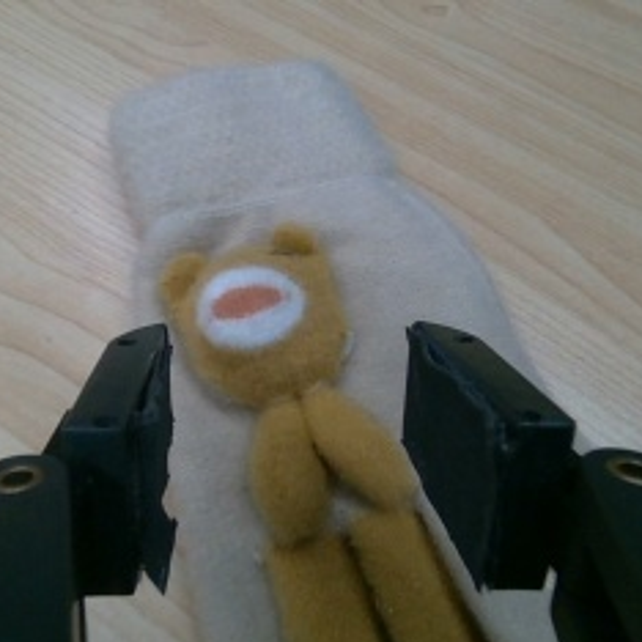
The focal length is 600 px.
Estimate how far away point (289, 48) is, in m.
0.21
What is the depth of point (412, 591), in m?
0.12
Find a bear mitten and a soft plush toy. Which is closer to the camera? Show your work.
Bear mitten: pixel (251, 152), depth ≈ 16.8 cm
Soft plush toy: pixel (256, 305), depth ≈ 13.8 cm
Comparison: 13.8 < 16.8
Answer: soft plush toy
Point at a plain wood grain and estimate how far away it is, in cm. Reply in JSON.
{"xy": [602, 127], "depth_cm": 19.4}
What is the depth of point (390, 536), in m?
0.13
